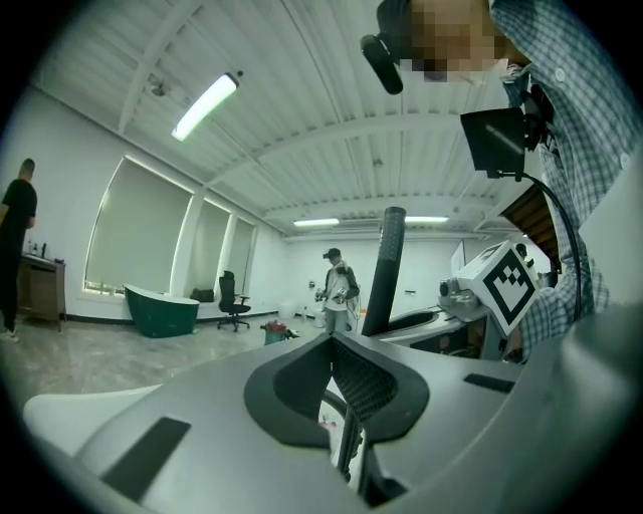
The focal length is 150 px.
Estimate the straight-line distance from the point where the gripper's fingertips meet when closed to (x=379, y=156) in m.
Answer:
2.497

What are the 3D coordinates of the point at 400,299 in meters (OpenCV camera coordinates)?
(2.042, 1.191, 3.819)

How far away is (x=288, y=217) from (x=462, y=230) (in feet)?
16.596

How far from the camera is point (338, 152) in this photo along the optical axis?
195.3cm

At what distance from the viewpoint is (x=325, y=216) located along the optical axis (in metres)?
4.000

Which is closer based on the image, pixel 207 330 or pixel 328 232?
pixel 207 330

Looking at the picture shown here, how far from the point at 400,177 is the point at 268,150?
2147 millimetres

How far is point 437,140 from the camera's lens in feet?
4.589

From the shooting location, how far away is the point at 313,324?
3.902 m

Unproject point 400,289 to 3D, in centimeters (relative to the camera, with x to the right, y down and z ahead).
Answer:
(205.0, 91.9, 386.7)

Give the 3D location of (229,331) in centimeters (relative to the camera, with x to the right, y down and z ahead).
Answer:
(-186.2, 146.5, 245.9)

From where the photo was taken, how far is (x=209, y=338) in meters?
1.944

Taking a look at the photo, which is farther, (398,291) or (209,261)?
(398,291)

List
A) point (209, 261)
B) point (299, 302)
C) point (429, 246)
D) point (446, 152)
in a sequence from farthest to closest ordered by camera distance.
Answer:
1. point (299, 302)
2. point (429, 246)
3. point (209, 261)
4. point (446, 152)

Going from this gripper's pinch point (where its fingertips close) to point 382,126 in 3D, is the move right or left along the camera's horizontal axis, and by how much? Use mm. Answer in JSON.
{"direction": "right", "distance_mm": 603}

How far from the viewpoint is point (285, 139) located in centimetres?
174.7

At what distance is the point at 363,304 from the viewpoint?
4109 millimetres

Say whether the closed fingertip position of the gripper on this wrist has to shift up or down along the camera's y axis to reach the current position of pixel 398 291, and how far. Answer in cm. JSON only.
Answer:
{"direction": "down", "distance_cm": 92.1}

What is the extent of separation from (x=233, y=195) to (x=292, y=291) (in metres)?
3.334

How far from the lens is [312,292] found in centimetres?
463.8

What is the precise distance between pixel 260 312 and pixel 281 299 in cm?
96.5

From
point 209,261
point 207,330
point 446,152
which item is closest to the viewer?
point 446,152

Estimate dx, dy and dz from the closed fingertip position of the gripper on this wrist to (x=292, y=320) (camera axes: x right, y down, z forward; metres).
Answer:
(-0.940, 1.775, 3.924)

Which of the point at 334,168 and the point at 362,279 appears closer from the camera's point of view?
the point at 334,168

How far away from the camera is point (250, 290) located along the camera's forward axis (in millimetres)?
3847

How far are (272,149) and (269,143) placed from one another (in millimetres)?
155

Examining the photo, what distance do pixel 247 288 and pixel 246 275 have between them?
0.363m
